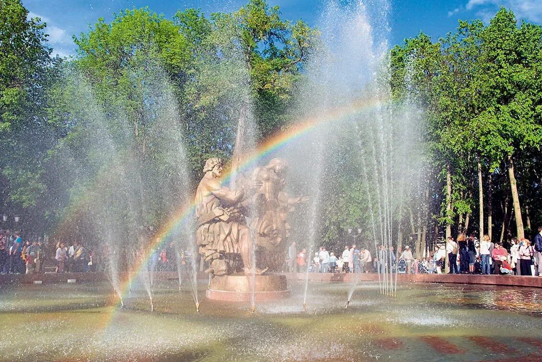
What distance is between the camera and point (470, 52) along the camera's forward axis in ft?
100

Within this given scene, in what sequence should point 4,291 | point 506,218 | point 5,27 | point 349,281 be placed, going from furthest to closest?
point 506,218
point 5,27
point 349,281
point 4,291

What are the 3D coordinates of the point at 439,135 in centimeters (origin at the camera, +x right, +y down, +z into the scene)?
(964, -261, 3099)

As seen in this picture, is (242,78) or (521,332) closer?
(521,332)

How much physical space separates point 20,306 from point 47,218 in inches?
862

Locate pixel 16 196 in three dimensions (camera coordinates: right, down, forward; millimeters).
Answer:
(-13725, 839, 29309)

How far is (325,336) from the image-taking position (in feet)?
24.5

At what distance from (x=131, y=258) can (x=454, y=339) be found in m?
25.8

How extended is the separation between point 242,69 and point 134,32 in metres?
7.80

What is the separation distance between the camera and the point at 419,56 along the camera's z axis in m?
34.3

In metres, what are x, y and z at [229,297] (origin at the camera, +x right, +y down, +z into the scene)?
(-0.92, 2.60, 12.14)

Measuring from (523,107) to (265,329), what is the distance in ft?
76.9

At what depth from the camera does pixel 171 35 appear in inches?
1399

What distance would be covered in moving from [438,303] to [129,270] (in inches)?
732

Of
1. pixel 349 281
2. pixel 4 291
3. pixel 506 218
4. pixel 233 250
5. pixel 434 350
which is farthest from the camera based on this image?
pixel 506 218

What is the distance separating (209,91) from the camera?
29891 mm

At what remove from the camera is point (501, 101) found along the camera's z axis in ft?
95.1

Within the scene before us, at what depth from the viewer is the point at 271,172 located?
525 inches

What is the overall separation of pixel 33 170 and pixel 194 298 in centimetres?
2078

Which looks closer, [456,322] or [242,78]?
[456,322]

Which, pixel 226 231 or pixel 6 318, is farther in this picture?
pixel 226 231

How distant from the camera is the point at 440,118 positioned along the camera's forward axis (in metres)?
30.4

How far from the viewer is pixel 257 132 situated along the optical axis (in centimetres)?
3258
